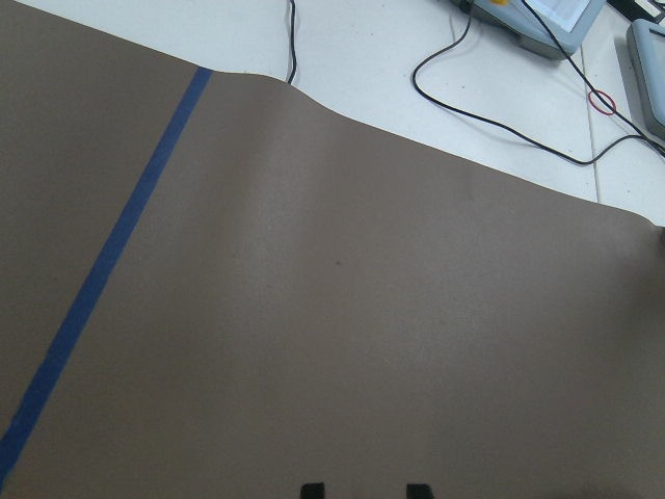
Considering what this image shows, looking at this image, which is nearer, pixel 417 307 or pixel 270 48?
pixel 417 307

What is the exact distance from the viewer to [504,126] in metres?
0.548

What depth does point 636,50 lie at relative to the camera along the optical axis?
66.8cm

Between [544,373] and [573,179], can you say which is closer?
[544,373]

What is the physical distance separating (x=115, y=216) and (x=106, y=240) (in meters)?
0.015

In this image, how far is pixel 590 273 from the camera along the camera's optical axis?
338 mm

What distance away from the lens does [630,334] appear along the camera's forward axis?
0.322 meters

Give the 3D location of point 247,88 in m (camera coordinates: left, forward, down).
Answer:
(0.059, 0.332, -0.112)

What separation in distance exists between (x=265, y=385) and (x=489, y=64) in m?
0.517

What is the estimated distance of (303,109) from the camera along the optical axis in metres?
0.337

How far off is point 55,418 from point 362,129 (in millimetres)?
252

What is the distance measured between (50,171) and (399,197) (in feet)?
0.685

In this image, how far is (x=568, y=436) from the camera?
275mm

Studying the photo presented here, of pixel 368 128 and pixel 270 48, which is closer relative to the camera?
pixel 368 128

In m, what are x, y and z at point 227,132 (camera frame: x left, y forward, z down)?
(0.068, 0.310, -0.077)

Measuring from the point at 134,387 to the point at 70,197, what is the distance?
11.1 cm

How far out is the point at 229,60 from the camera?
1.585 feet

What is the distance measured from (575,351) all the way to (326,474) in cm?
17.7

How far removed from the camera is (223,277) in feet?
0.866

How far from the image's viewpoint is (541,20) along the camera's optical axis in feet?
2.009

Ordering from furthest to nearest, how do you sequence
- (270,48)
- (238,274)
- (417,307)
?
(270,48) > (417,307) > (238,274)

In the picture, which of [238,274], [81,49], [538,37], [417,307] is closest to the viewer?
[238,274]

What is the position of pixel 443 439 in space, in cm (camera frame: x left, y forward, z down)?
(-5.8, 25.5, 9.9)
